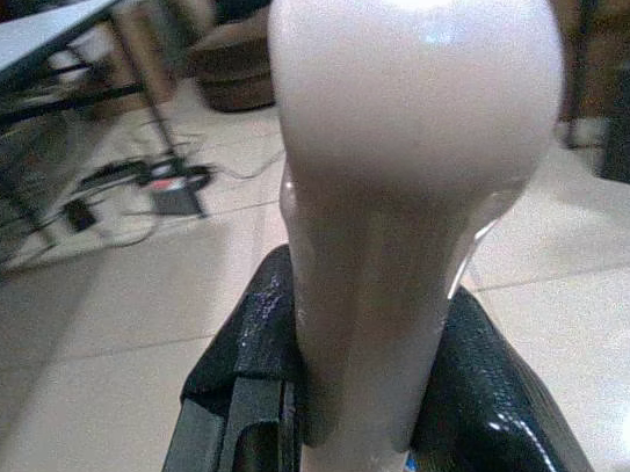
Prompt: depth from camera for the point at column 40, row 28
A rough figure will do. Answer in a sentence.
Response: From the viewpoint of this photo, the point at column 40, row 28 is 95cm away.

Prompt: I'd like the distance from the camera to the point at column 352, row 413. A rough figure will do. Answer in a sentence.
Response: In camera coordinates, the point at column 352, row 413 has a depth of 7cm.

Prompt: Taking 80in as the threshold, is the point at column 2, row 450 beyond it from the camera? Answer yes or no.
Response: no

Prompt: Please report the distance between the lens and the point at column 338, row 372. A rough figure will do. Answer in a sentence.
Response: The point at column 338, row 372 lies at roughly 6cm from the camera.

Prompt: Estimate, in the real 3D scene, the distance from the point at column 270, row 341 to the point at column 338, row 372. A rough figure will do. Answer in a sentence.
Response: Measured in 3D, the distance from the point at column 270, row 341 to the point at column 338, row 372 is 1cm.

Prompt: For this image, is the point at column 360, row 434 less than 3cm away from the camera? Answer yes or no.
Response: no

